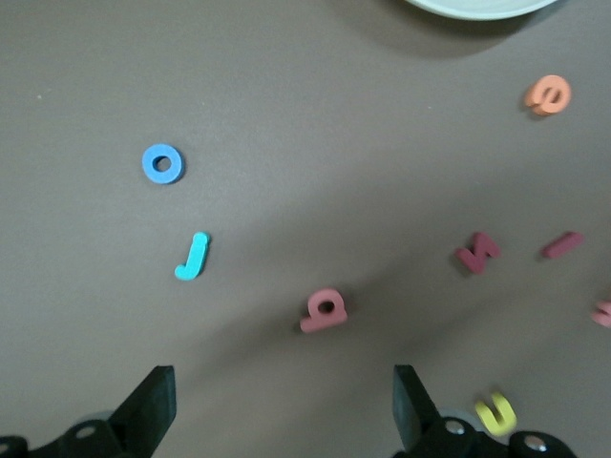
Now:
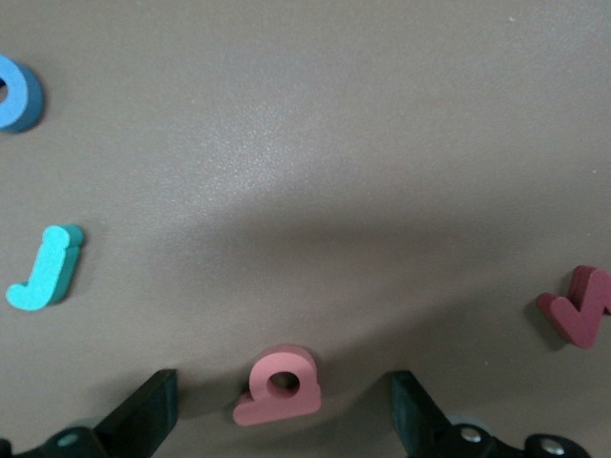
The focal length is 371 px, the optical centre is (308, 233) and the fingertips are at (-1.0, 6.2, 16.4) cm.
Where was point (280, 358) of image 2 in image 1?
[324, 293]
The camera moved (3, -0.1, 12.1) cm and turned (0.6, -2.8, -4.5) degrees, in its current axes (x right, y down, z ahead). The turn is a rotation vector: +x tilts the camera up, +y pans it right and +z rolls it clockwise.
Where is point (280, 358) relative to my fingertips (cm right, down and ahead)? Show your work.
Same point in image 1: (324, 293)
Lens distortion: small
With the camera's turn undone = (324, 293) rotated by (-0.6, 2.8, 4.5) degrees = (337, 299)
Disparity in y = 299 − 358 = -59 px
Pixels from centre = 299 − 233 = 66 px
Depth = (focal length × move down − pixels from centre × move ahead) / disparity = (371 × (-0.1) − 66 × 12.1) / (-59) = (-37.1 − 798.6) / (-59) = -835.7 / (-59) = 14.2 cm
Right of the camera = (x − centre x) × depth / focal length = (280 − 308) × 14.2 / 371 = -1.1 cm
Down from the camera = (y − centre y) × depth / focal length = (358 − 233) × 14.2 / 371 = 4.8 cm
From the fingertips = (right, down, depth) − fingertips = (-1.1, 4.8, 14.2) − (-1.0, 6.2, 16.4) = (-0.1, -1.4, -2.2) cm
Is that point where the fingertips would close? maybe
